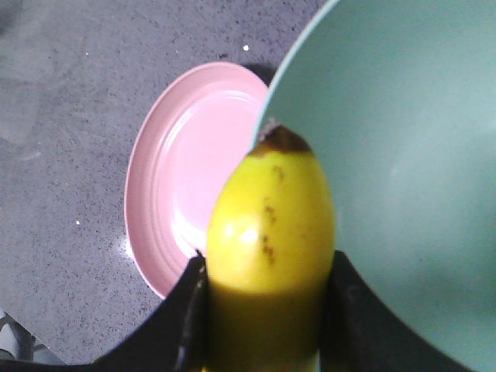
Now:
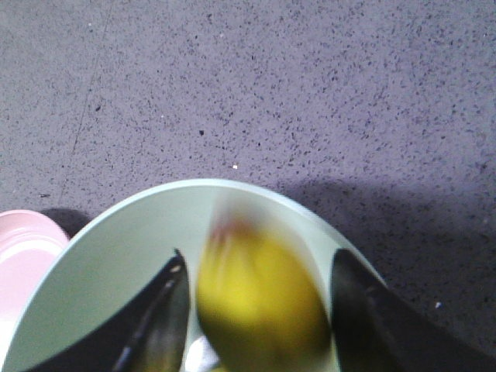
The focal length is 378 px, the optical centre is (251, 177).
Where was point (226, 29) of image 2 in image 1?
out of view
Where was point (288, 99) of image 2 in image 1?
out of view
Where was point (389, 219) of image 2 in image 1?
out of view
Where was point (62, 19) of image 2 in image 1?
out of view
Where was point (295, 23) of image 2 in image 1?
out of view
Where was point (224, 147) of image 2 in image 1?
out of view
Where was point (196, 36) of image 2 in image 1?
out of view
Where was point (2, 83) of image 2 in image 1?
out of view
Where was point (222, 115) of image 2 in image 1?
out of view
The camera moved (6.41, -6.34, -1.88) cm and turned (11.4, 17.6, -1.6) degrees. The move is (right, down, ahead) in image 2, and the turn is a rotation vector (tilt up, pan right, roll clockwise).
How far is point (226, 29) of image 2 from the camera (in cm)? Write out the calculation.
In image 1: out of view, so can't triangulate
Depth by eye ≈ 34.9 cm
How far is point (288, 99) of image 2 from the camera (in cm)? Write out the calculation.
In image 1: out of view, so can't triangulate
Depth by eye ≈ 29.4 cm
